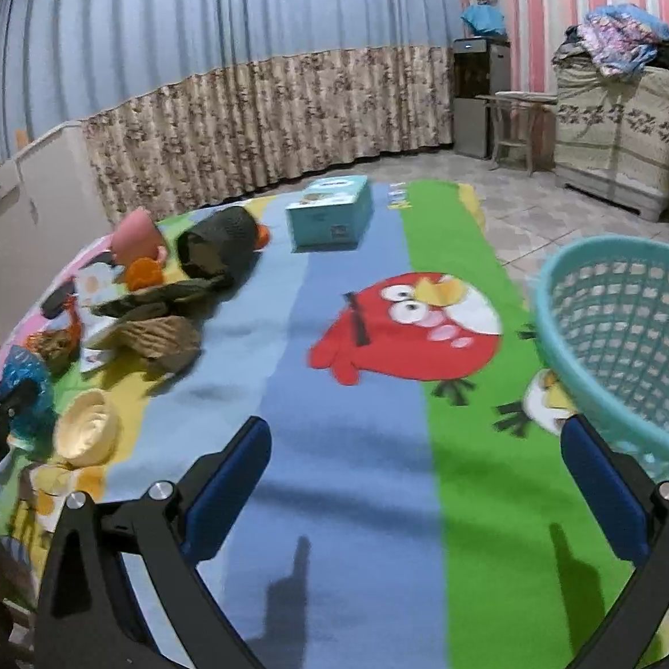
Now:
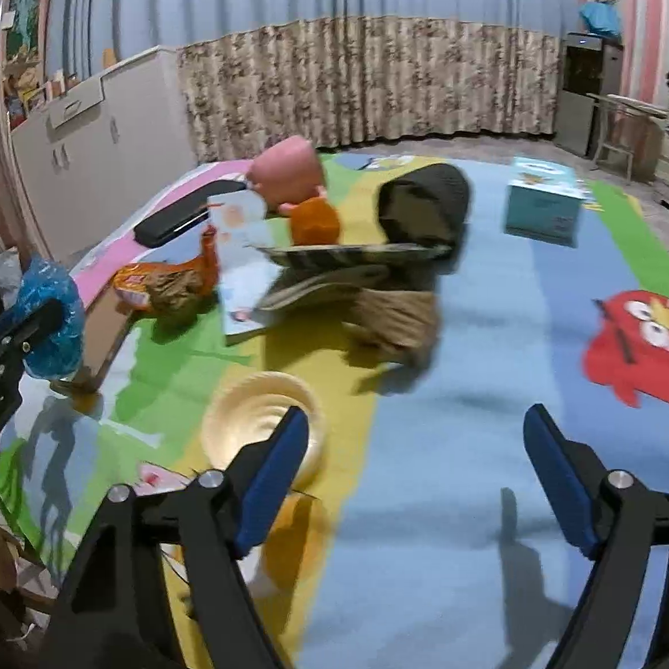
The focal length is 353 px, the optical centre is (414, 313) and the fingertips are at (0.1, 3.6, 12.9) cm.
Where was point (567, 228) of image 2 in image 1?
[346, 234]
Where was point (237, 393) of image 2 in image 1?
[76, 408]
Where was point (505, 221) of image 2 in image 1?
[295, 241]
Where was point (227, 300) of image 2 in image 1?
[84, 348]
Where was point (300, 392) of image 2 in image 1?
[103, 400]
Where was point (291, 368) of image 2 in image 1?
[113, 388]
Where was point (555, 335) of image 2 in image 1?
[293, 332]
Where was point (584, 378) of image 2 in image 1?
[304, 365]
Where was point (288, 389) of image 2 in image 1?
[101, 400]
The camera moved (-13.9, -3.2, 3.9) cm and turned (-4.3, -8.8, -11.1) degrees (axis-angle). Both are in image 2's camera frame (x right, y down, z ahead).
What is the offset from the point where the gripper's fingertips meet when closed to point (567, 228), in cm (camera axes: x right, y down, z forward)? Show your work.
Same point in image 1: (346, 234)
Lens distortion: too large to triangulate
Depth ≈ 30.0 cm
Right of the camera ≈ 14.2 cm
Down from the camera ≈ -7.9 cm
Offset = (right, down, depth) - fingertips = (14.2, -7.9, 30.0) - (0.1, 3.6, 12.9) = (14.1, -11.5, 17.1) cm
Would the fingertips close on that exact spot? no
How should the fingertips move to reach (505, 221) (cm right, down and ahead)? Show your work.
Same point in image 1: (295, 241)
Lens distortion: too large to triangulate
Depth ≈ 31.7 cm
Right of the camera ≈ 8.6 cm
Down from the camera ≈ -8.7 cm
Offset = (right, down, depth) - fingertips = (8.6, -8.7, 31.7) - (0.1, 3.6, 12.9) = (8.5, -12.3, 18.8) cm
Would the fingertips close on that exact spot? no
